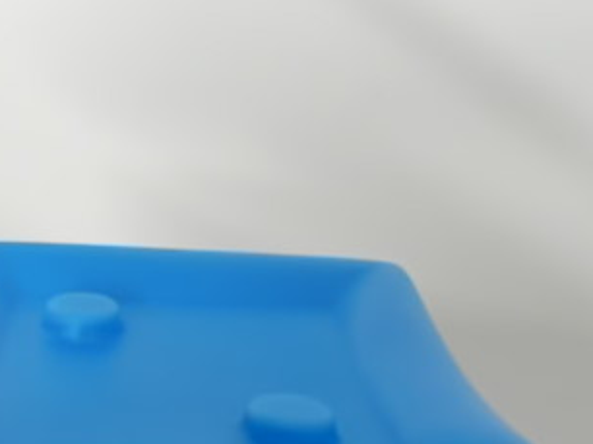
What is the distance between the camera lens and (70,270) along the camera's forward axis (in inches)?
4.07

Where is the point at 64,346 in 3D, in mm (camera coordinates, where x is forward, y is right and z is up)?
(89, -21, -11)

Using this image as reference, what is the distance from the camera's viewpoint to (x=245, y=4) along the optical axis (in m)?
0.196

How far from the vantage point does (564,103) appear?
0.209 meters

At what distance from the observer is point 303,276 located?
0.107m

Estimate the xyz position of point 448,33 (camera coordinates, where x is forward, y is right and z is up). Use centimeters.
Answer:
(20.2, 3.0, 3.7)

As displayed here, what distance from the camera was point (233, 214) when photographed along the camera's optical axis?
0.678 ft

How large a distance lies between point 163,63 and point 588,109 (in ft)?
0.285

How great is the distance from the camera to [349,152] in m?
0.206

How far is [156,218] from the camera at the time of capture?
20.5cm

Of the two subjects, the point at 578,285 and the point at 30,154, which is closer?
the point at 30,154

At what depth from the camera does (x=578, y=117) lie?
0.210 metres

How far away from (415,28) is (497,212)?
0.140 ft

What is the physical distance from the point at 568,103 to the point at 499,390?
0.064m

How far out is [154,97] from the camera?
19.9 centimetres

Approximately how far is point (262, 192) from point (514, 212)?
0.174ft

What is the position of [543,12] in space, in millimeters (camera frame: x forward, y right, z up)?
(203, 48, 41)

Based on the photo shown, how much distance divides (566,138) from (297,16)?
0.061 metres
